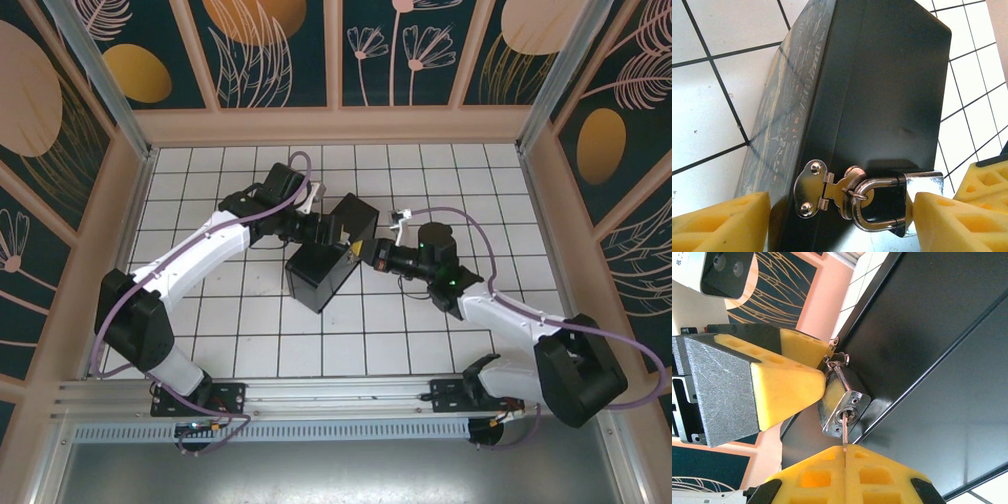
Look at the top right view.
Query: What left-right shift would put the TCP in line with the padlock near (923, 184), in inches? Format: JSON Count right as positive.
Result: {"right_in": 1.7}
Query: How much reach is still needed along the approach axis to get level with the padlock near (923, 184), in inches? Format: JSON
Result: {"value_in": 0.7}
